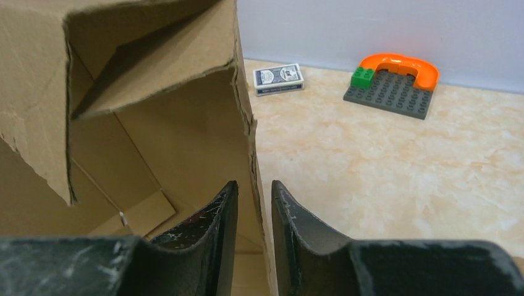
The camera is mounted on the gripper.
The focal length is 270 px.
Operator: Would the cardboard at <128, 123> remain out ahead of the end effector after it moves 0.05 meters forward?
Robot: yes
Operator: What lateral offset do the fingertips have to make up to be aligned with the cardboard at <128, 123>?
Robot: That's 0.135 meters to the left.
